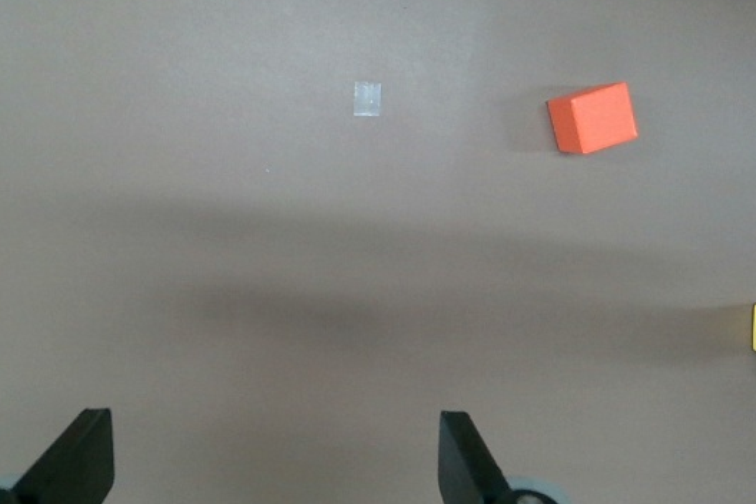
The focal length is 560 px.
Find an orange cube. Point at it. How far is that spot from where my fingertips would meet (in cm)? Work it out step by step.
Where the fingertips would meet: pixel (277, 423), depth ≈ 16.4 cm
Orange cube: pixel (592, 118), depth ≈ 46.7 cm
Forward = object depth − fingertip depth = 46.7 − 16.4 = 30.3 cm
Right of the fingertips ≈ 24.7 cm
Down from the fingertips ≈ -14.3 cm
Straight-line distance = √(forward² + right² + down²) = √(30.3² + 24.7² + (-14.3)²) = 41.6 cm
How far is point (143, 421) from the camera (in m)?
0.556
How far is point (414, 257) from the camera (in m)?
0.533
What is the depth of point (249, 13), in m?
0.497
